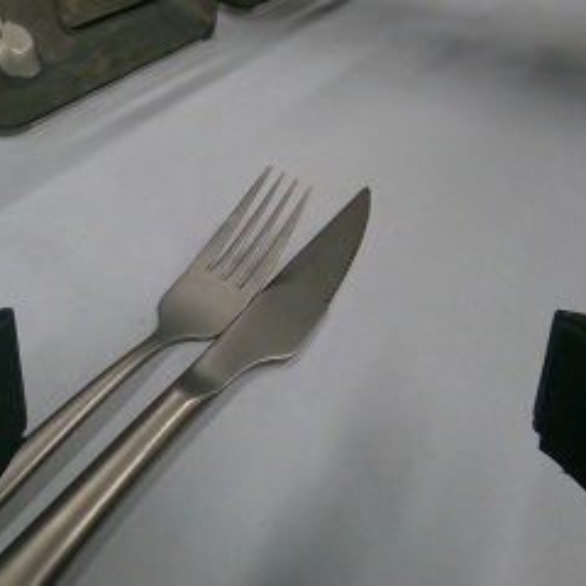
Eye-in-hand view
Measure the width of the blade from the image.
0.019 meters
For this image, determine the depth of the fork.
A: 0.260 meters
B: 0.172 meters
B
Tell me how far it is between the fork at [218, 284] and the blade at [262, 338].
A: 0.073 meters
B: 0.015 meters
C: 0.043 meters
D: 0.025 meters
D
